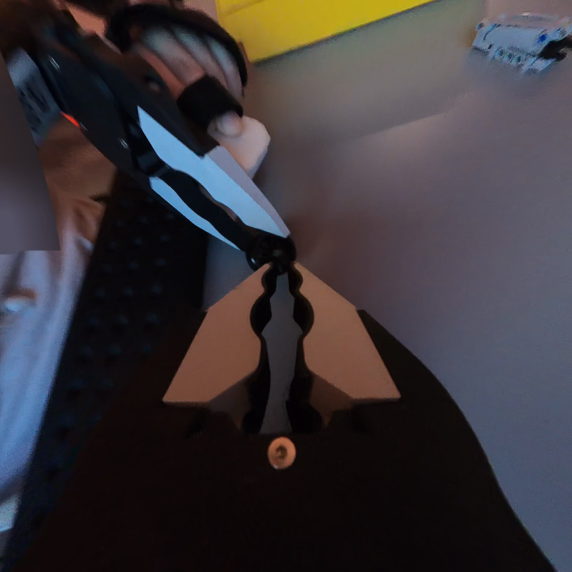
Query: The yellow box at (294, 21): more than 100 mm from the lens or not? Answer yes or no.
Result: Yes.
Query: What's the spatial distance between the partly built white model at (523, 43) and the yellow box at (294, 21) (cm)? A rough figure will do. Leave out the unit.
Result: 21
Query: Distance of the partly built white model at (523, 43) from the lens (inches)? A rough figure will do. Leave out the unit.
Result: 8
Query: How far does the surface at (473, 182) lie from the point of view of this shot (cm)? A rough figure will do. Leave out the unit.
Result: 18
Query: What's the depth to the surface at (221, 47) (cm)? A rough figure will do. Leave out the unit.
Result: 17
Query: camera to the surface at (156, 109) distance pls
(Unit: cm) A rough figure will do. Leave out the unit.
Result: 12
